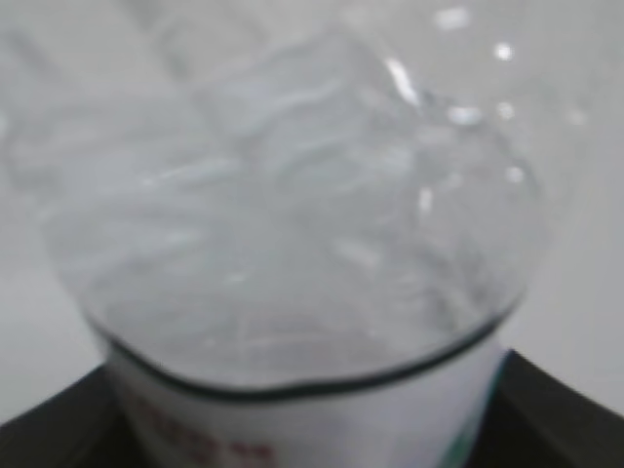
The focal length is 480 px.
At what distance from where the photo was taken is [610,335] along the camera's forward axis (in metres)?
0.338

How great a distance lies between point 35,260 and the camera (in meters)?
0.326

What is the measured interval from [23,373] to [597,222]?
0.395 meters

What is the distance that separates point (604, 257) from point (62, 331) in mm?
380

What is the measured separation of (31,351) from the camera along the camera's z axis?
30.5cm

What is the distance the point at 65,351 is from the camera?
32.5cm

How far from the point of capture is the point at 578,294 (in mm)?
347

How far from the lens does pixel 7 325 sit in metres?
0.296

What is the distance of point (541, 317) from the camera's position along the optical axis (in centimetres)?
34.8

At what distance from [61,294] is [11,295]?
35 millimetres

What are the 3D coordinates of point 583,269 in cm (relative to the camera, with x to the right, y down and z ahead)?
(19.4, 3.8, 34.7)

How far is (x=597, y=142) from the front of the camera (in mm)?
352

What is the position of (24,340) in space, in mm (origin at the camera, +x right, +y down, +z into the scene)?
(-182, 78, 303)

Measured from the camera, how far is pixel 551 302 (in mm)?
350

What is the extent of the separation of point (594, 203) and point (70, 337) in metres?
0.380

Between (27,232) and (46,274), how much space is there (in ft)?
0.101

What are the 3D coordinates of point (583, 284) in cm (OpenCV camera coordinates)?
(19.4, 4.9, 34.7)

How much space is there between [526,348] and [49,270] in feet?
1.109
